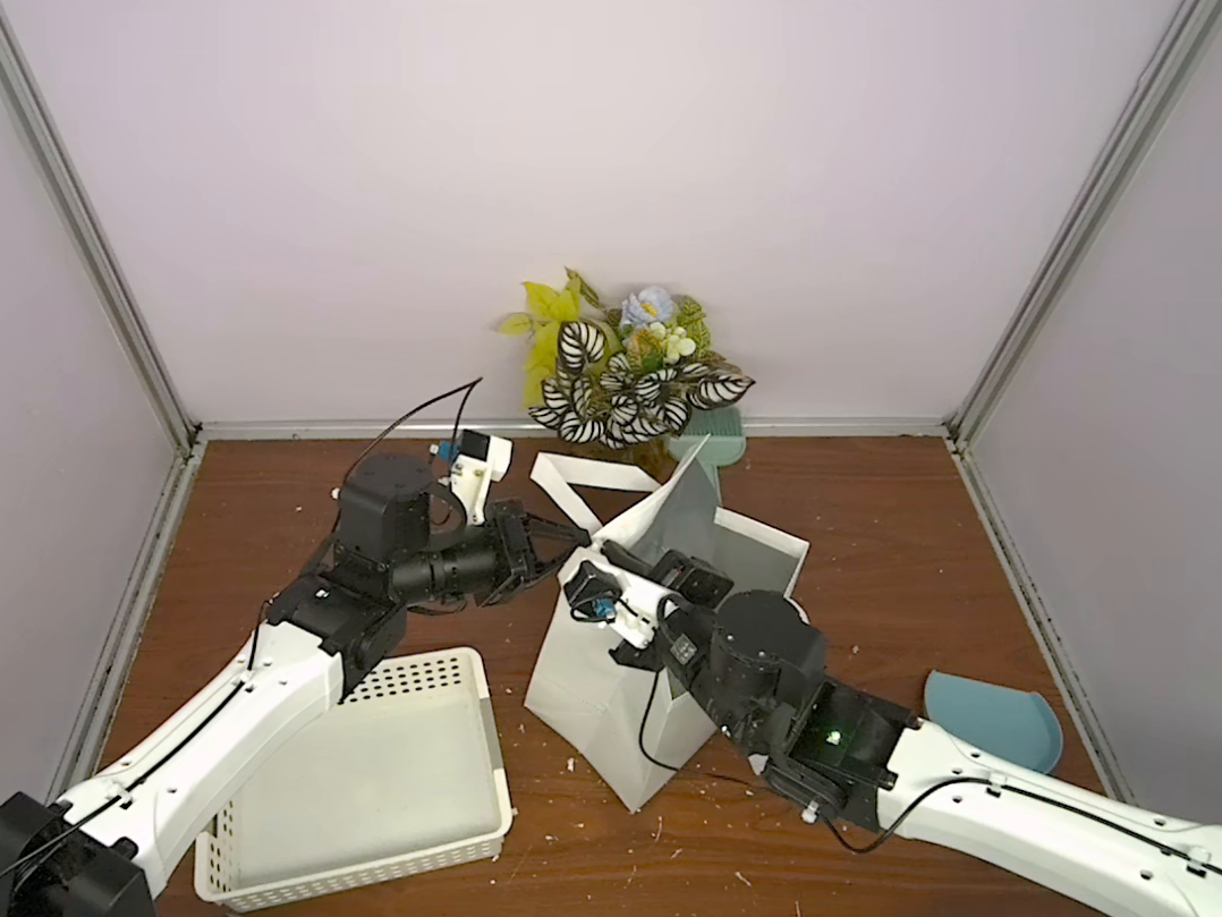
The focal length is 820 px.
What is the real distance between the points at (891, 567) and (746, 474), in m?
0.231
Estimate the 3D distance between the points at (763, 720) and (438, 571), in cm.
26.5
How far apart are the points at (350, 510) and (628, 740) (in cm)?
38.6
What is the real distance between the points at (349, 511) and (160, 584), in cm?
63.1
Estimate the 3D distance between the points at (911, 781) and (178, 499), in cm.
103.7
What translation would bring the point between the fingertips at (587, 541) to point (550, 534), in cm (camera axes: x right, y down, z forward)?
-3.4, -0.7, -1.4
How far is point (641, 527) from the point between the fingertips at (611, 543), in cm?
6.2
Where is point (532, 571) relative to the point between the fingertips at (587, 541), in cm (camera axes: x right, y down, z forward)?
-5.0, 2.3, -5.5
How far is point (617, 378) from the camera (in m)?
0.936
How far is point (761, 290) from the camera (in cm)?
108.8
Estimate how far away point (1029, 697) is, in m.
0.949
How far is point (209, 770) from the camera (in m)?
0.472
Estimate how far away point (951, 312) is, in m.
1.104
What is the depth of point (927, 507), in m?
1.150
